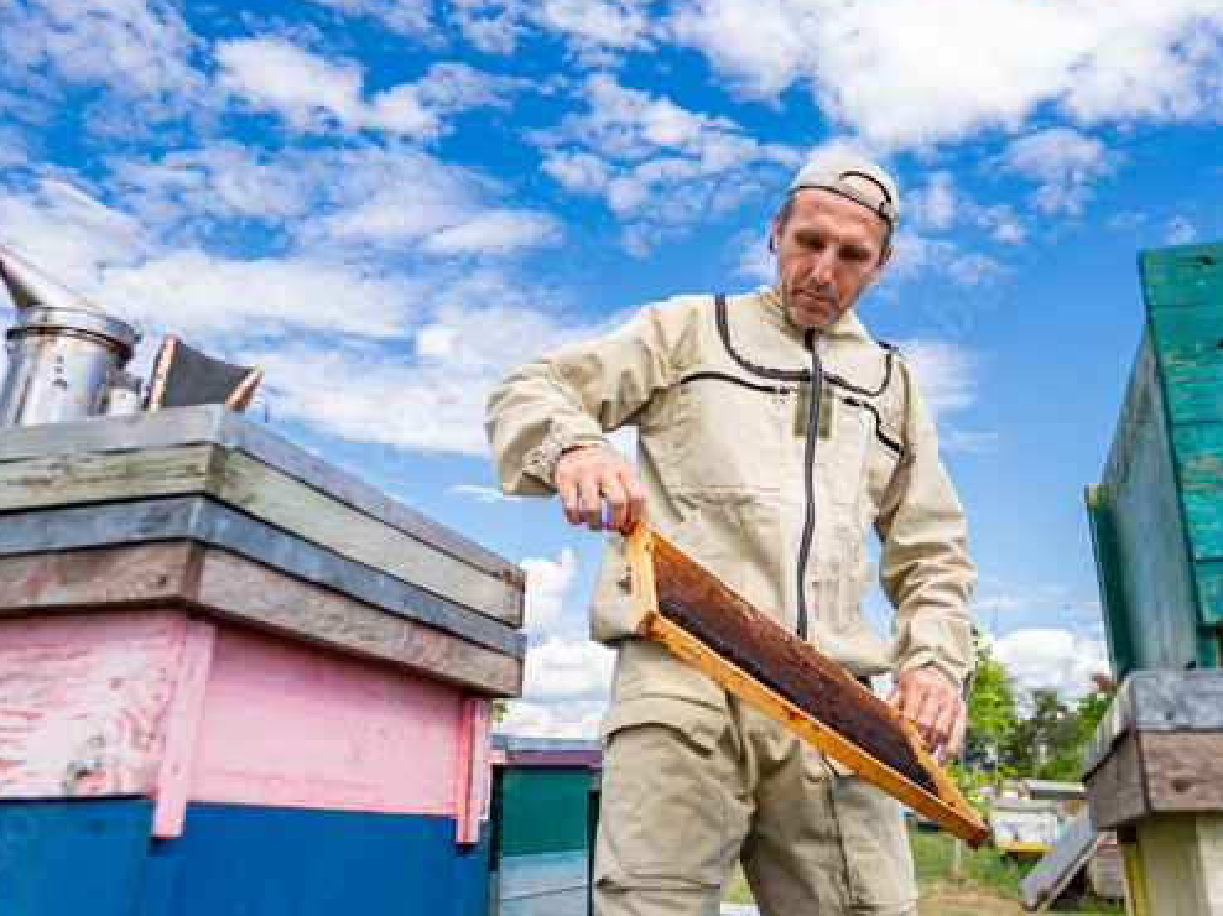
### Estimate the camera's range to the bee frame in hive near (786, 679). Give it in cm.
Around 143.7 cm

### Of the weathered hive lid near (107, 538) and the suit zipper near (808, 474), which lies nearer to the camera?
The weathered hive lid

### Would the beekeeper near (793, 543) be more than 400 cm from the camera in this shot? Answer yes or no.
No

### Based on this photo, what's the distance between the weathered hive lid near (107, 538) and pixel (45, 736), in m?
Around 0.169 m

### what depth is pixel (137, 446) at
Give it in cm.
Around 121.6 cm

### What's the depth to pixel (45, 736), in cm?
Around 114.9 cm

